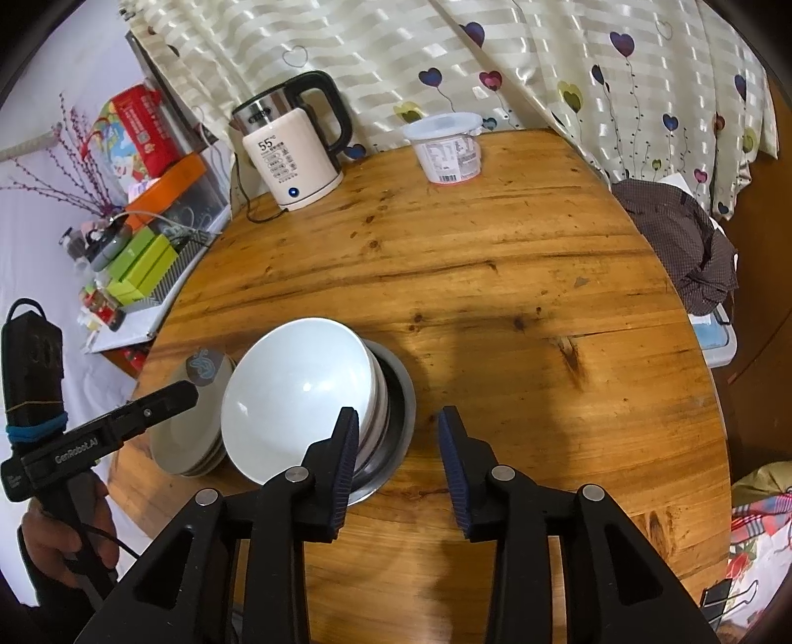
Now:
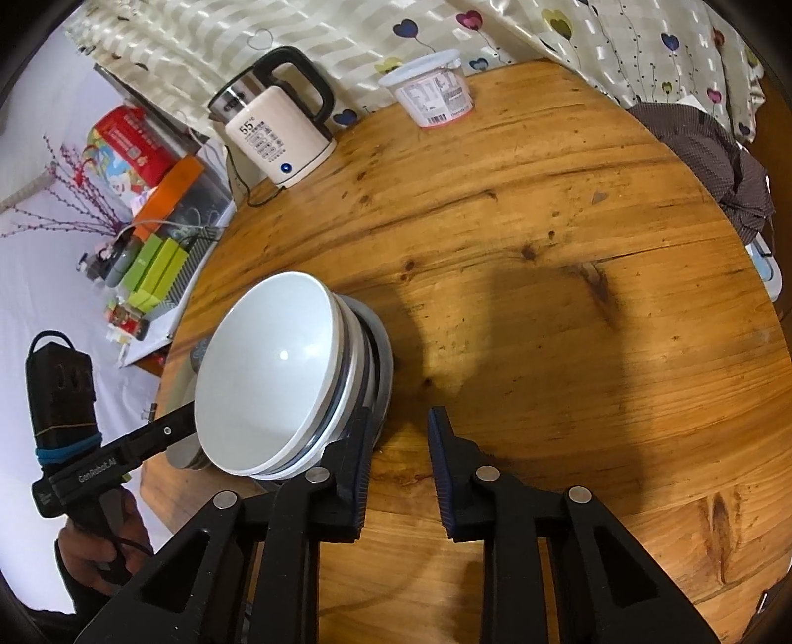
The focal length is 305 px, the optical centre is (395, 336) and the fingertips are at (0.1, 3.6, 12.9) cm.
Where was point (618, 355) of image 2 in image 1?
[581, 409]
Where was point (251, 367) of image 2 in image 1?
[276, 394]
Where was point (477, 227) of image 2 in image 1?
[479, 294]
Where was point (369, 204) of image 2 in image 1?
[379, 250]
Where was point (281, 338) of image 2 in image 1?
[306, 372]
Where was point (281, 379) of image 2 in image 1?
[301, 406]
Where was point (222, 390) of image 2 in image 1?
[246, 407]
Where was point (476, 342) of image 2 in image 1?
[473, 390]
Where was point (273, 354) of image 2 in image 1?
[297, 386]
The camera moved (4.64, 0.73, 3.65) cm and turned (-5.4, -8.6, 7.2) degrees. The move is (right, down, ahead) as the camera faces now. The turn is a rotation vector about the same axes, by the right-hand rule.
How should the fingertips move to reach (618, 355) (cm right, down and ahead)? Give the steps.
In image 1: (581, 409)
Lens distortion: large, but it mostly cancels out here
With the camera's turn undone = (581, 409) rotated by (5.4, 8.6, -7.2) degrees = (654, 357)
Shift in x = 654 - 618 = 36 px
Pixels from centre = 654 - 395 = 259 px
Depth = (focal length * move right - pixels from centre * move ahead) / shift = (305 * 4.64 - 259 * 3.65) / 36 = (1415.2 - 945.35) / 36 = 469.85 / 36 = 13.1 cm
Right of the camera ≈ 12.0 cm
Down from the camera ≈ 1.0 cm
Offset = (right, down, depth) - fingertips = (12.0, 1.0, 13.1) - (0.1, 3.6, 12.9) = (11.9, -2.6, 0.2) cm
Is that point where the fingertips would close? no
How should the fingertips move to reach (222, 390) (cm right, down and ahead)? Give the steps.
In image 1: (246, 407)
Lens distortion: too large to triangulate
Depth ≈ 16.8 cm
Right of the camera ≈ -10.9 cm
Down from the camera ≈ 3.4 cm
Offset = (right, down, depth) - fingertips = (-10.9, 3.4, 16.8) - (0.1, 3.6, 12.9) = (-11.0, -0.2, 3.9) cm
Is that point where the fingertips would close? no
